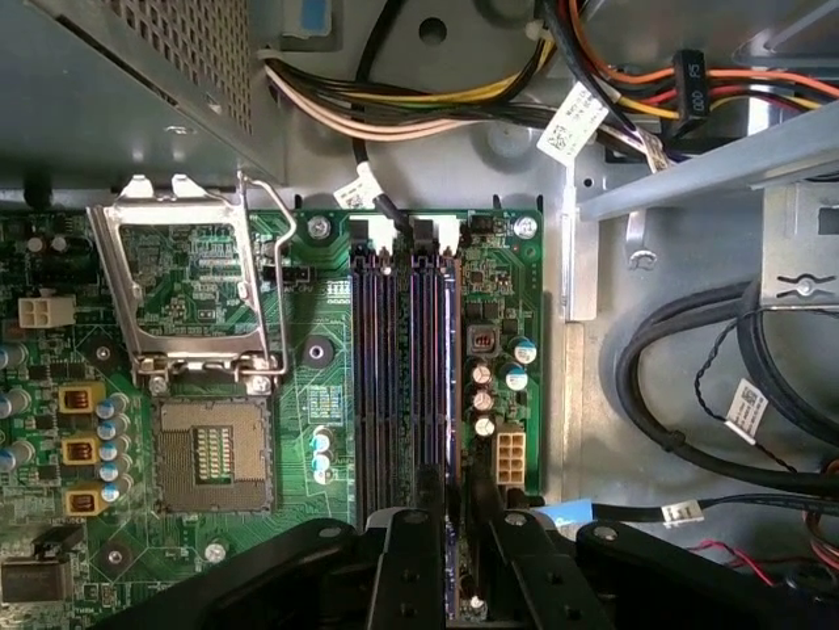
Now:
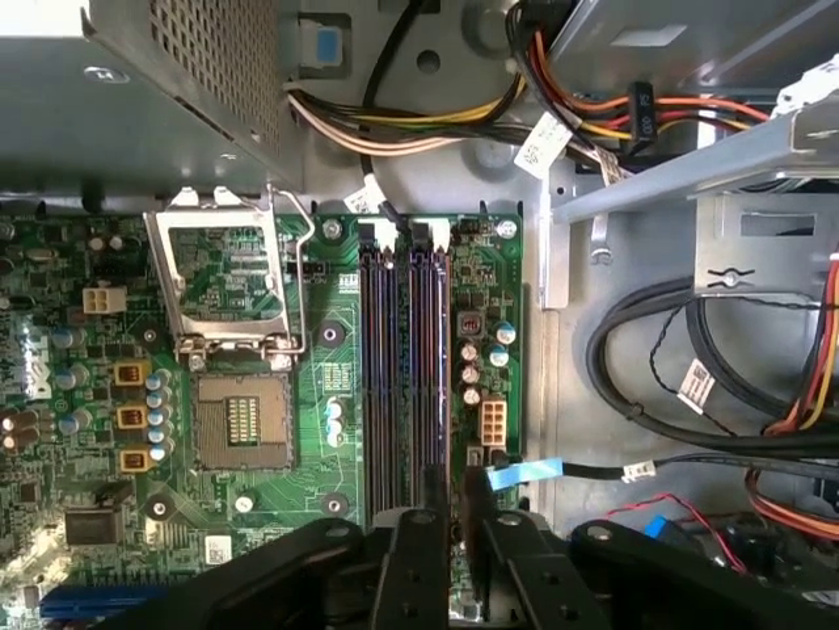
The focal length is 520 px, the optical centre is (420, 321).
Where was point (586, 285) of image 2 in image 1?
[616, 293]
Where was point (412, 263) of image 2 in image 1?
[413, 267]
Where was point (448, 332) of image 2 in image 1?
[458, 351]
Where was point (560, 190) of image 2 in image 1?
[587, 182]
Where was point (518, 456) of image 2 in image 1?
[538, 495]
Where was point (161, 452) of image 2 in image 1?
[115, 492]
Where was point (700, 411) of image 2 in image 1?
[752, 441]
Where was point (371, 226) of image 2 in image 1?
[365, 223]
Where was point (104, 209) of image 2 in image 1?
[51, 204]
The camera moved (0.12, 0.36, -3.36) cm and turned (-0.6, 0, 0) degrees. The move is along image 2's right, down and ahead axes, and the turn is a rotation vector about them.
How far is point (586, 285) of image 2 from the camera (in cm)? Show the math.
Same point in image 1: (616, 293)
Lens distortion: small
With the camera's turn undone = (616, 293) rotated by (0.6, 0, 0) degrees = (616, 288)
Shift in x = 616 − 586 = 30 px
Pixels from centre = 616 − 420 = 196 px
Depth = (focal length × move right − pixels from centre × move ahead) / shift = (520 × 0.12 − 196 × (-3.36)) / 30 = (62.4 − (-658.56)) / 30 = 720.96 / 30 = 24.0 cm
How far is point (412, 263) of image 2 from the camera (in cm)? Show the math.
Same point in image 1: (413, 267)
Lens distortion: small
With the camera's turn undone = (413, 267) rotated by (0.6, 0, 0) degrees = (413, 261)
Shift in y = 261 − 263 = -2 px, too small to triangulate
Depth ≈ 20.6 cm
